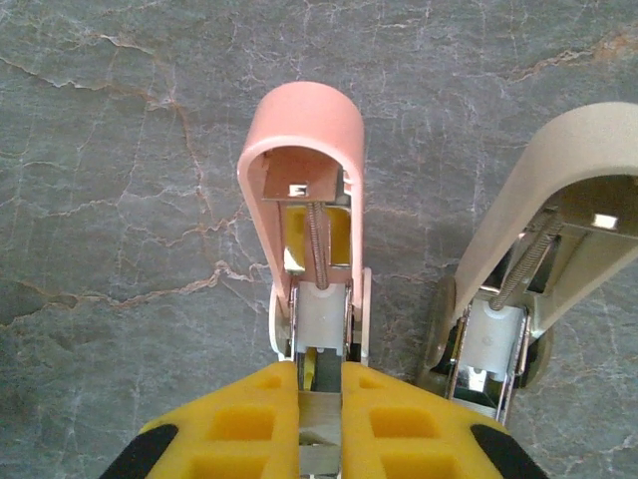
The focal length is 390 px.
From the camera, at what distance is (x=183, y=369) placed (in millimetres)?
131

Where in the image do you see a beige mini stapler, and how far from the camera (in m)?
(559, 170), 0.060 m

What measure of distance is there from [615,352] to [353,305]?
8.4 centimetres

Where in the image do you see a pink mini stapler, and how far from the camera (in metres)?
(304, 130), 0.059 metres

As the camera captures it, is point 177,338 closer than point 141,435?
No

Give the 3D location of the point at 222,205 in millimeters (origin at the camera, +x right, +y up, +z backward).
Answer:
(-35, 11, -136)

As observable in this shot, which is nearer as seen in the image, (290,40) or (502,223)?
(502,223)

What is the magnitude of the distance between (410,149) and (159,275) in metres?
0.097

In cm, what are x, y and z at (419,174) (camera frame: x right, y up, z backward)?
(3.2, 2.1, -13.0)

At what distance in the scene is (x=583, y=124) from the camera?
0.063 m

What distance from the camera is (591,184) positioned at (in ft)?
0.205

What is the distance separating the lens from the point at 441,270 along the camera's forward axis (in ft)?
0.412

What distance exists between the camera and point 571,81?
5.05 inches

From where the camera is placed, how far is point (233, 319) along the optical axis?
13.1cm

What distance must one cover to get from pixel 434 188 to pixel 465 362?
0.056 meters

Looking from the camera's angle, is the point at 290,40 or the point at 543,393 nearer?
the point at 543,393

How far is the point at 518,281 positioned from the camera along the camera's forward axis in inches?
3.65

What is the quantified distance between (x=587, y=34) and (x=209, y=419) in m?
0.160

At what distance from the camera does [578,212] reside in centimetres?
6.2
